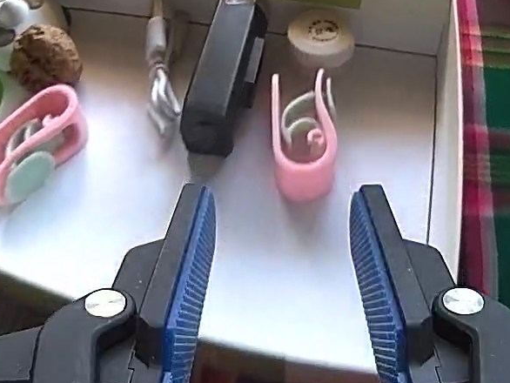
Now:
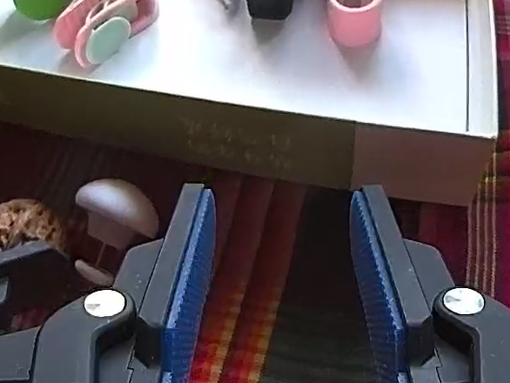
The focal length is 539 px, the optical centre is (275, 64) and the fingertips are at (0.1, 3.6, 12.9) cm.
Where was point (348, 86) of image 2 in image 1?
[292, 249]
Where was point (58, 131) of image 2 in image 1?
out of view
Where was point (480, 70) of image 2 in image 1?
[443, 227]
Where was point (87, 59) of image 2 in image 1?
[6, 197]
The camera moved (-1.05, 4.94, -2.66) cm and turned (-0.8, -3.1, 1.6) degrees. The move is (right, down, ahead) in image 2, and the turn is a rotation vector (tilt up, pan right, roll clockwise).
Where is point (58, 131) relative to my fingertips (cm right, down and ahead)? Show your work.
Same point in image 1: out of view, so can't triangulate
Depth ≈ 18.0 cm
Right of the camera ≈ -7.7 cm
Down from the camera ≈ 2.4 cm
Offset = (right, down, depth) - fingertips = (-7.7, 2.4, 18.0) - (0.1, 3.6, 12.9) = (-7.8, -1.2, 5.1) cm
Would the fingertips close on that exact spot? no
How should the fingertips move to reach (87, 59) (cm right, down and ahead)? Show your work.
Same point in image 1: (6, 197)
Lens distortion: too large to triangulate
Depth ≈ 20.1 cm
Right of the camera ≈ -7.3 cm
Down from the camera ≈ -0.2 cm
Offset = (right, down, depth) - fingertips = (-7.3, -0.2, 20.1) - (0.1, 3.6, 12.9) = (-7.4, -3.8, 7.2) cm
Would the fingertips close on that exact spot? no
